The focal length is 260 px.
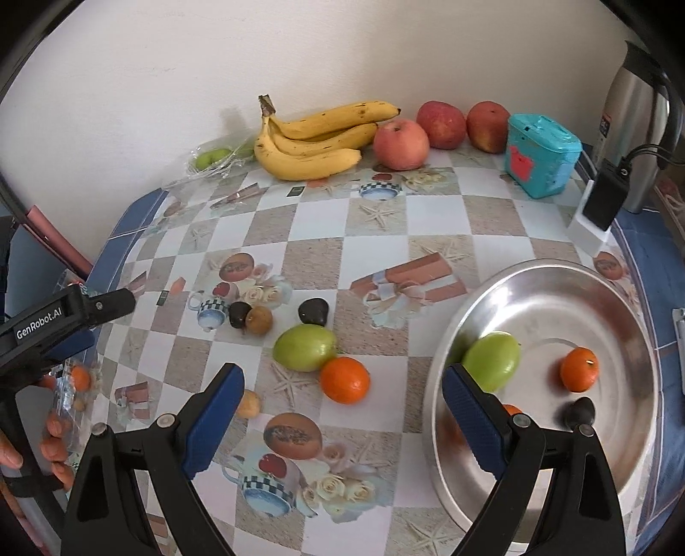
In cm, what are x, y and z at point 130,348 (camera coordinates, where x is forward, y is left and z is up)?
(28.7, 30.9, -8.0)

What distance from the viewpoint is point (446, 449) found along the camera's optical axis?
14.3 centimetres

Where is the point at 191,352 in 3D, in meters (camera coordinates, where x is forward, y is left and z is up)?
(0.257, 0.169, -0.065)

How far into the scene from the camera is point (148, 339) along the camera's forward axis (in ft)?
0.936

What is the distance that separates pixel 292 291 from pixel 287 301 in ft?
0.039

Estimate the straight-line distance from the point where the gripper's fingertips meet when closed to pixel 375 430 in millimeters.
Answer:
88

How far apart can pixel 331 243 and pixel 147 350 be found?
11.03 inches

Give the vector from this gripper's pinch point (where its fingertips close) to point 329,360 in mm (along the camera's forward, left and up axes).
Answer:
(63, 10, -13)

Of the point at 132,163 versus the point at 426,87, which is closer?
the point at 426,87

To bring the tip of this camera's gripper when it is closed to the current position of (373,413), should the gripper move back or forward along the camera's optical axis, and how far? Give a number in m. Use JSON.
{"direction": "forward", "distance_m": 0.058}

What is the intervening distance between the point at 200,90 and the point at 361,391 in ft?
1.837

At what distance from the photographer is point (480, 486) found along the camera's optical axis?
0.133m

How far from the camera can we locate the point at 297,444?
187mm

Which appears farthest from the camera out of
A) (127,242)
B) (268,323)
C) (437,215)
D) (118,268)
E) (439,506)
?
(127,242)

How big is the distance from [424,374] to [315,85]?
443 millimetres

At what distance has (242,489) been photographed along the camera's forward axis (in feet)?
0.562

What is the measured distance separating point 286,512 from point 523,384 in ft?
0.717

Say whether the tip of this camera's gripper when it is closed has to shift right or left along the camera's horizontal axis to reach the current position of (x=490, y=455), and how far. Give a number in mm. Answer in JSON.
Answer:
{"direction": "right", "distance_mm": 47}

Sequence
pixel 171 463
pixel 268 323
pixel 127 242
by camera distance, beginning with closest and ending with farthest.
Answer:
pixel 171 463 < pixel 268 323 < pixel 127 242

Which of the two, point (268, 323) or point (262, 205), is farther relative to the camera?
point (262, 205)

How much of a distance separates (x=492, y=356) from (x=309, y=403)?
5.75 inches

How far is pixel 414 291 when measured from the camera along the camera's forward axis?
0.742ft

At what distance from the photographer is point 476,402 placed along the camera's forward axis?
79mm

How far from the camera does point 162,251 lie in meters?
0.362

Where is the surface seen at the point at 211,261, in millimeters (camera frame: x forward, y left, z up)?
(317, 172, 44)

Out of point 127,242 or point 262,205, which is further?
point 127,242

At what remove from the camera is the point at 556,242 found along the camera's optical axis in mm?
209
